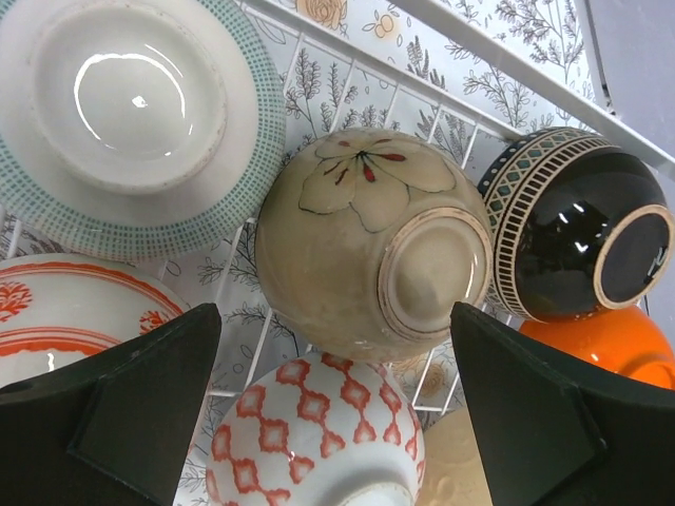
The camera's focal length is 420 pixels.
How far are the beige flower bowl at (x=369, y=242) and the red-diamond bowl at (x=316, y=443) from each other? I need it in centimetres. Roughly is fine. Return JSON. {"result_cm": 9}
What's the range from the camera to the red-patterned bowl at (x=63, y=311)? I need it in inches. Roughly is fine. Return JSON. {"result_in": 5}
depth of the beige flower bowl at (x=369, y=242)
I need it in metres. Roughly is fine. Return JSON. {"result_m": 0.15}
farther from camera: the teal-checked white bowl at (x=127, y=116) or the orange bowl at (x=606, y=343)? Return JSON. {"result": "orange bowl"}
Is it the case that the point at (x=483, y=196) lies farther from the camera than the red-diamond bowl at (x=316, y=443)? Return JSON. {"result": true}
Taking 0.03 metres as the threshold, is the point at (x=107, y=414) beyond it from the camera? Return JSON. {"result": true}
